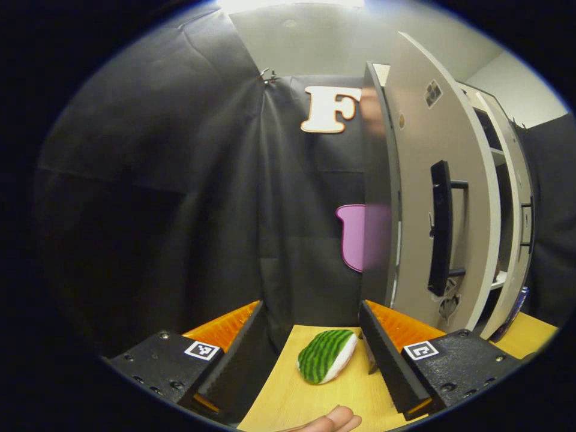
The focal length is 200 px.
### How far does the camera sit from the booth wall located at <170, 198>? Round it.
Approx. 34 centimeters.

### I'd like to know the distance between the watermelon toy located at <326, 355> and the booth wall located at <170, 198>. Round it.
Approx. 56 centimeters.

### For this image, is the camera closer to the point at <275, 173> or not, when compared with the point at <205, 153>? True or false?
False.

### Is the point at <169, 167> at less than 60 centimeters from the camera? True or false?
True.

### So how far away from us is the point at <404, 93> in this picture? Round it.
Approx. 24 centimeters.

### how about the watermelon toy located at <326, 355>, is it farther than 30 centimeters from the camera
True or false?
True.

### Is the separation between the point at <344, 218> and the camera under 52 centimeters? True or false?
False.

